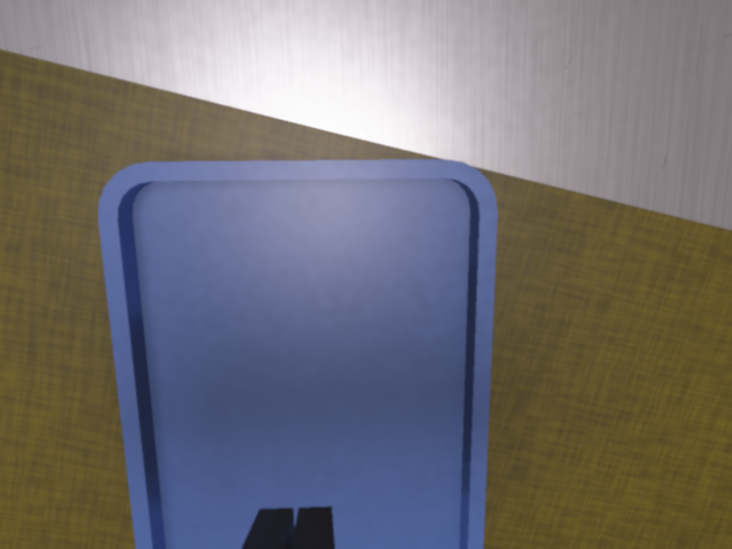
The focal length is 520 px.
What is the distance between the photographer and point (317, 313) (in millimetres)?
158

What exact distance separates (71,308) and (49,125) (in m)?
0.053

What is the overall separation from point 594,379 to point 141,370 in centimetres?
14.2

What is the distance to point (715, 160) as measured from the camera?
16.0 cm

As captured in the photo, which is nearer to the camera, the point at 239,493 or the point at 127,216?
the point at 127,216

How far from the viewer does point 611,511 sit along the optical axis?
0.182 meters

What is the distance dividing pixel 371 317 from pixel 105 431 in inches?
3.60

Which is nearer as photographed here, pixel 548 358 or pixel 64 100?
pixel 64 100

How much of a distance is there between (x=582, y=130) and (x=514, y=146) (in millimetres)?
21

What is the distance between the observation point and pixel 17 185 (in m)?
0.148

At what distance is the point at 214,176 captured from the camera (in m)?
0.138

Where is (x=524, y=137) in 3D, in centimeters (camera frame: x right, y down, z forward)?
(4.7, -4.1, 15.5)

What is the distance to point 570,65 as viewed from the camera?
15.2 cm

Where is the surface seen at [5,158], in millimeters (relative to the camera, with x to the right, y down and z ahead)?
(-101, -33, 147)

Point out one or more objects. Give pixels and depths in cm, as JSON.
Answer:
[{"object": "tray", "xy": [303, 347], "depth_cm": 16.0}]

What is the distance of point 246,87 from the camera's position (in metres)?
0.148

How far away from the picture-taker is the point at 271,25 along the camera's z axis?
0.145 meters
